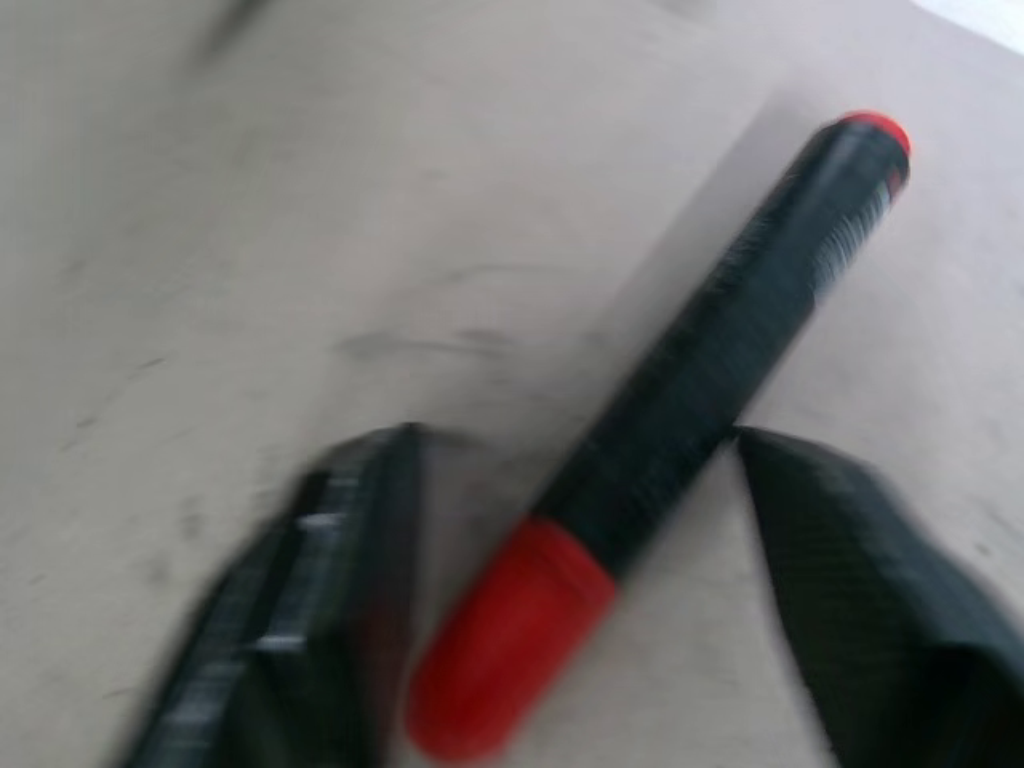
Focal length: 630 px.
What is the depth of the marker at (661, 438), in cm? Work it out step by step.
Real span ~ 1.6 cm
Edge pixels: (613, 402), (700, 467)
Span in the image = sqrt((700 - 613)**2 + (467 - 402)**2) = 109 px
Depth = focal length * real span / span in the image = 630 * 1.6 / 109 = 9.2 cm
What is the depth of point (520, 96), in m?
0.121
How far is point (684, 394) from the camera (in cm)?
9.5
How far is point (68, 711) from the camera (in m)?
0.083
